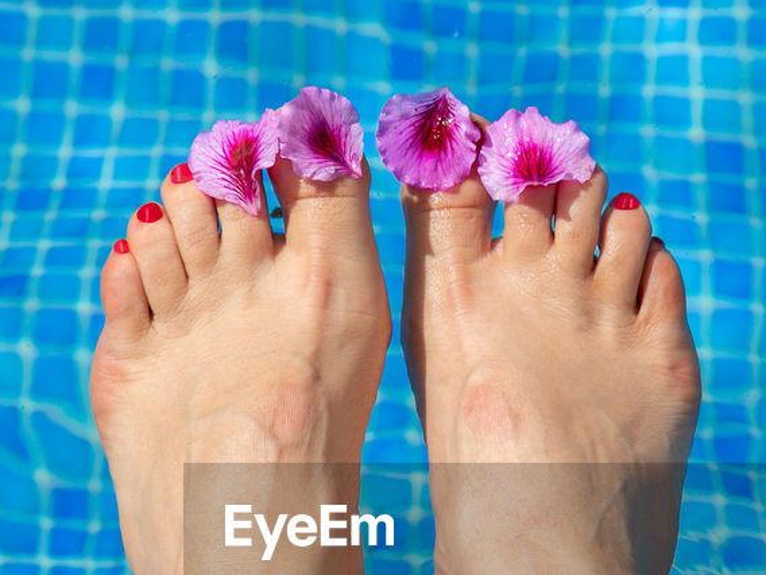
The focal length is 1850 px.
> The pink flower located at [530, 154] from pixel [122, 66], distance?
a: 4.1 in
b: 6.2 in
b
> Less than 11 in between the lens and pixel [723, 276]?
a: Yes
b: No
b
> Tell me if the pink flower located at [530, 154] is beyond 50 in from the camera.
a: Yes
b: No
b
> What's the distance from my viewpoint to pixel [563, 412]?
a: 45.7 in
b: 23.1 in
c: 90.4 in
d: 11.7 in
b
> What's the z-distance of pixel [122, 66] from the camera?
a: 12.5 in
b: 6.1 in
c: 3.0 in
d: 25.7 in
d
